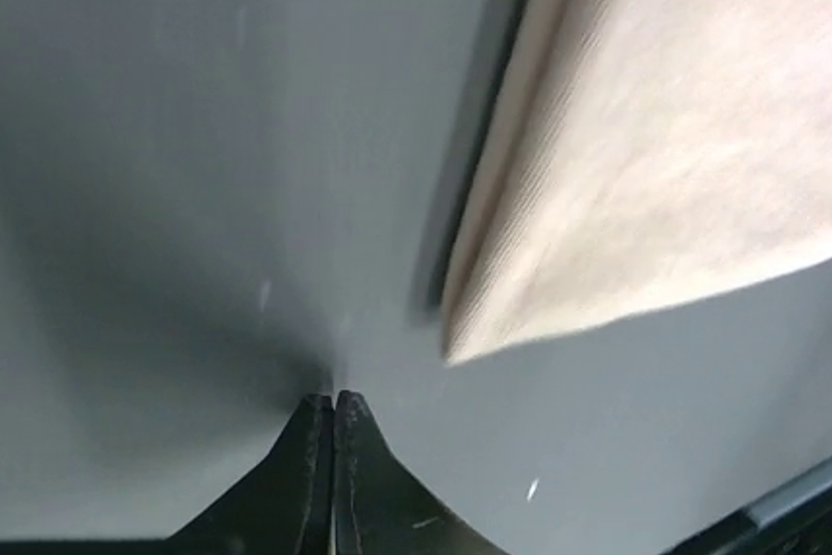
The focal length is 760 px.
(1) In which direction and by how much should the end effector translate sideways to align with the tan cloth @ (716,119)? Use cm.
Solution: right by 7.8
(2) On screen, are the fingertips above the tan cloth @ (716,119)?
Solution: no
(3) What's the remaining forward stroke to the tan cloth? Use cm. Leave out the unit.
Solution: 4.8
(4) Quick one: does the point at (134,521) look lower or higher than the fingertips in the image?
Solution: lower
